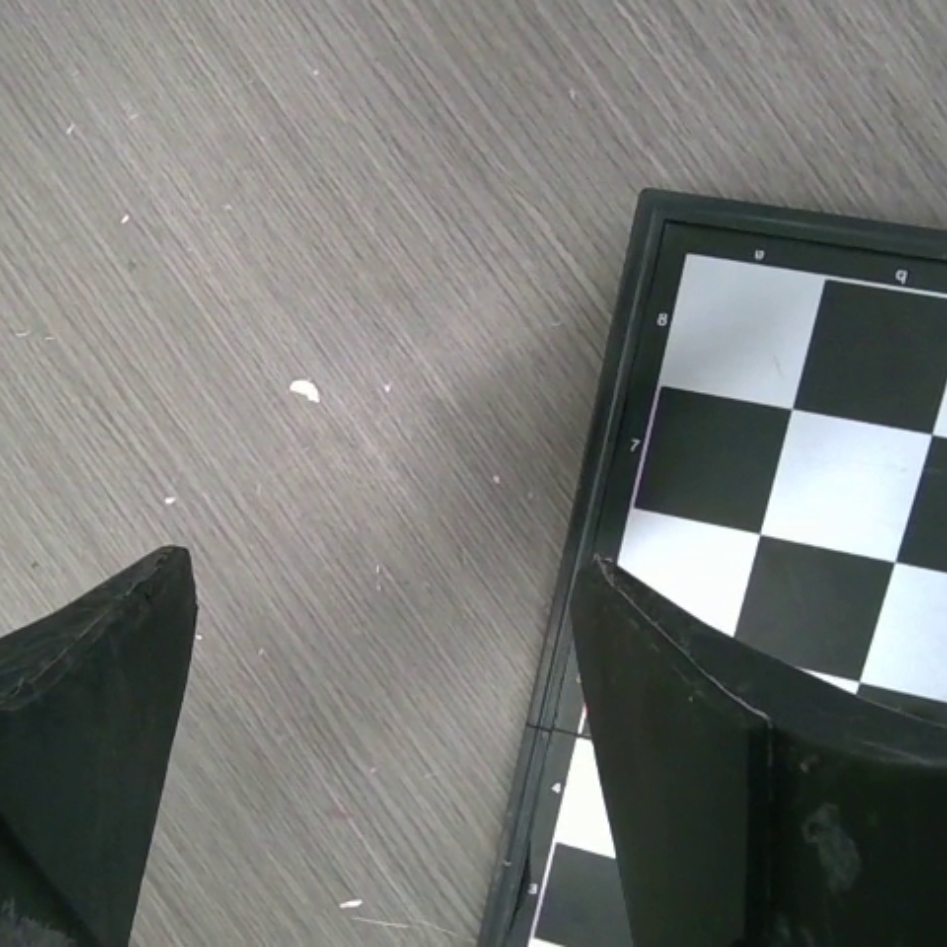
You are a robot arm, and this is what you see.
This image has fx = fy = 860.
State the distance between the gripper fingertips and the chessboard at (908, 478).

Roughly 159 millimetres

